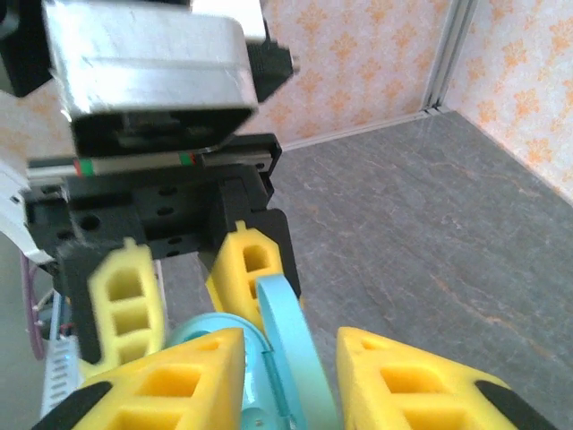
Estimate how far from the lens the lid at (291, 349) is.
Approx. 3.6 in

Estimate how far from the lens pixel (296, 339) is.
Approx. 3.7 in

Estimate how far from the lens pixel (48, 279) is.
Approx. 21.5 in

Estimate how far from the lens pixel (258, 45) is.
Approx. 3.8 in

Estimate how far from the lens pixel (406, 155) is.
Approx. 28.2 in

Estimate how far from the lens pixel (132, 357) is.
Approx. 4.4 in

